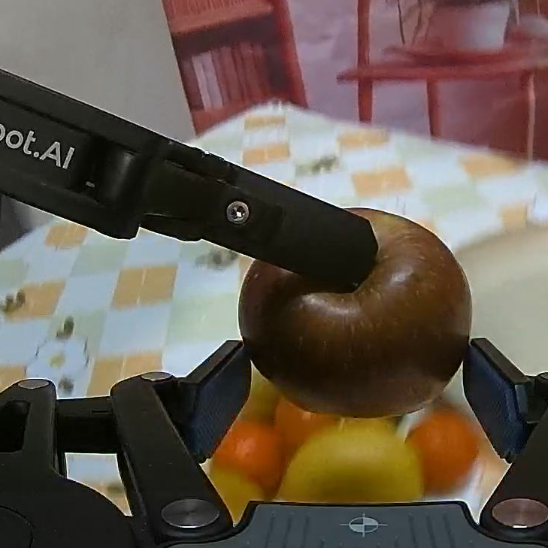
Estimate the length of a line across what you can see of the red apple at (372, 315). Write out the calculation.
True size ~ 5.5 cm
Edge pixels: (262, 374), (461, 268)
Apparent size = sqrt((461 - 262)**2 + (374 - 268)**2) = 225 px
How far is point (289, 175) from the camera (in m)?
0.582
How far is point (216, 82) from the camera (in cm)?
94.8
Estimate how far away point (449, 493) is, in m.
0.254
